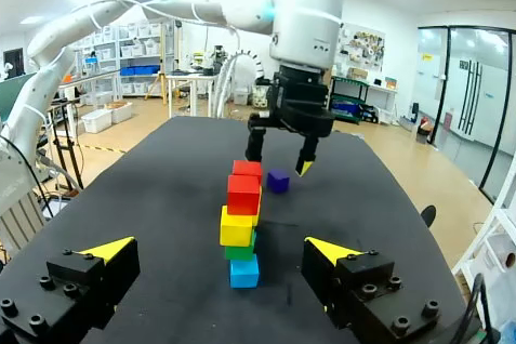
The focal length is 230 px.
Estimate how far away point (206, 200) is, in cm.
38.3
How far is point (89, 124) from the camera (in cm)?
280.5
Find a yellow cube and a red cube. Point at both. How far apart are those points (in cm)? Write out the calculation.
Yellow cube: at (235, 227), depth: about 21.1 cm
Red cube: at (245, 187), depth: about 21.6 cm
Difference in the image plane: about 3.9 cm
Depth difference = 21.6 - 21.1 = 0.5 cm
Straight-line distance = sqrt(difference in the image plane^2 + depth difference^2) = sqrt(3.9^2 + 0.5^2) = 3.9 cm
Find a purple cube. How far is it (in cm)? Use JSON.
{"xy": [278, 179], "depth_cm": 40.1}
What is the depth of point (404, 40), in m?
3.411
